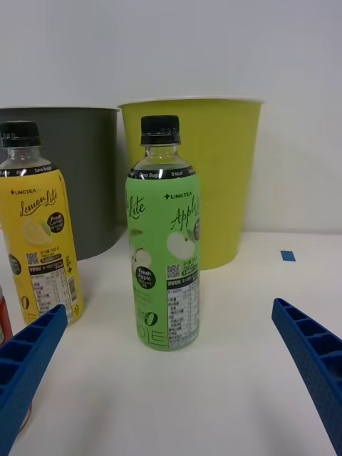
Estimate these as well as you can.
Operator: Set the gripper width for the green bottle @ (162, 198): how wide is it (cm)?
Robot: About 5.8 centimeters across.
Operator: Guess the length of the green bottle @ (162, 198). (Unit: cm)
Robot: 20.5 centimeters end to end.
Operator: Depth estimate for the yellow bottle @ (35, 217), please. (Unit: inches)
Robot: That's 9.7 inches.
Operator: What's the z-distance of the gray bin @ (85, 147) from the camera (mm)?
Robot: Estimated at 392 millimeters.
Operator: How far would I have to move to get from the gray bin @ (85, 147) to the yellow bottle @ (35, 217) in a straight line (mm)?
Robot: About 178 millimeters.
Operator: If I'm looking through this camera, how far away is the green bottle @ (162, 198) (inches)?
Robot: Depth: 8.2 inches.
